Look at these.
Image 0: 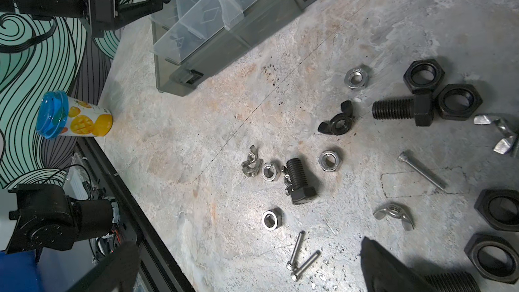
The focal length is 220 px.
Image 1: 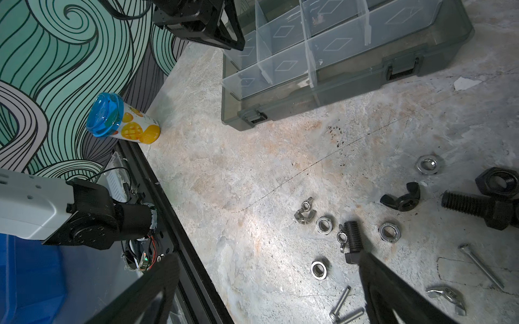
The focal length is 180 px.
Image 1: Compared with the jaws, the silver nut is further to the right in the image.
